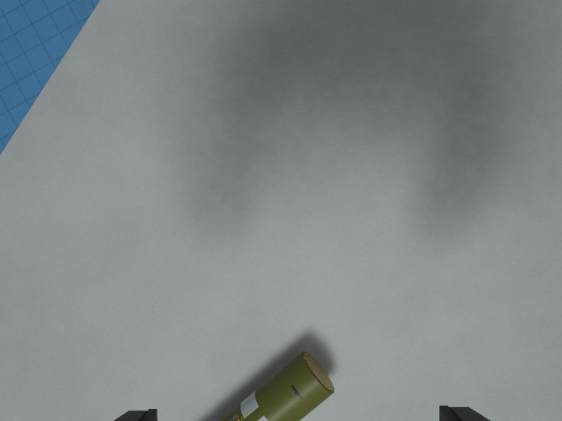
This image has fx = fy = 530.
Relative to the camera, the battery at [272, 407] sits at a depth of 18.7 cm.
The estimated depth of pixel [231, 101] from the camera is 19.9 cm.
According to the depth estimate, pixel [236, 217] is 20.2 cm from the camera.
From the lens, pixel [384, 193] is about 19.7 cm away.
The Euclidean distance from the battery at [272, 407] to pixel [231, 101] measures 11.2 cm.
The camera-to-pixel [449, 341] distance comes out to 19.9 cm.
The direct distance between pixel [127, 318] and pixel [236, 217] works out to 5.8 cm.
